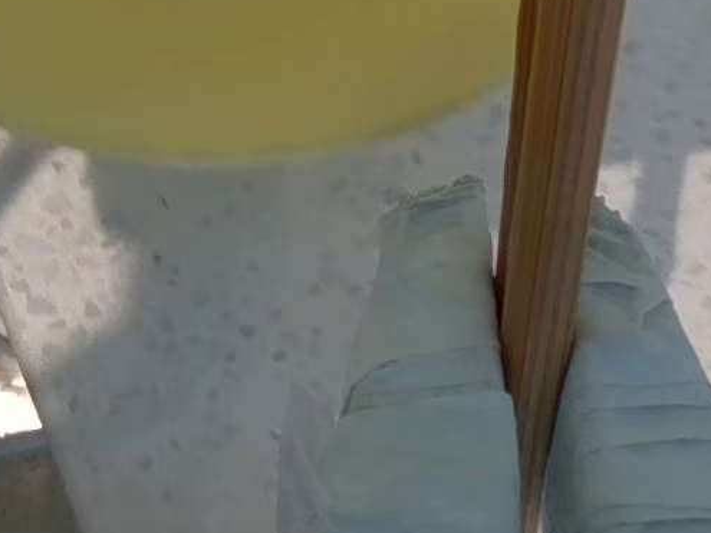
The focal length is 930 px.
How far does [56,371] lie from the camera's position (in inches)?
7.08

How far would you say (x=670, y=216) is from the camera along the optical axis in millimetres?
195

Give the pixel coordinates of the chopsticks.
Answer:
(572,36)

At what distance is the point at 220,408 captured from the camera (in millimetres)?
190

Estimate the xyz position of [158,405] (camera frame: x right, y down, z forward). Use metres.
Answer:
(-0.039, 0.028, 0.187)

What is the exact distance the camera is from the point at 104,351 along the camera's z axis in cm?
18.1

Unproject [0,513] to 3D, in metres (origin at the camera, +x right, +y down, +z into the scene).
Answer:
(-0.150, 0.105, 0.404)

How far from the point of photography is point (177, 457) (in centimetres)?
19.2

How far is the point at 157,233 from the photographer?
0.568 feet

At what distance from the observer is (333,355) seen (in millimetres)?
186

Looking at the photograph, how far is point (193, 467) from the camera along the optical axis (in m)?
0.193
